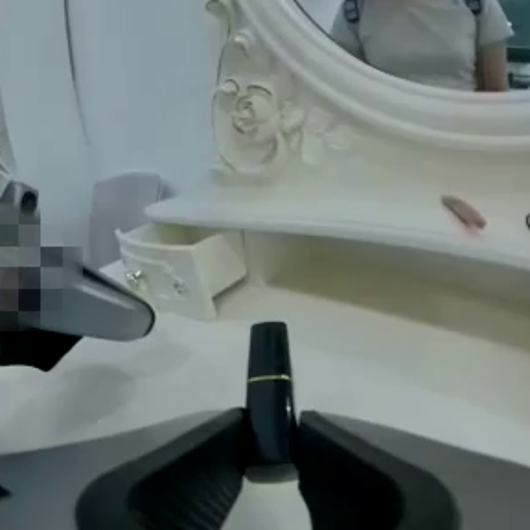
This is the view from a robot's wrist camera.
object width the black lipstick tube = 2.0 centimeters
depth reading for the black lipstick tube = 11.3 centimeters
the black lipstick tube at (x=269, y=389) → the pink stick at (x=462, y=210) length = 17.9 centimeters
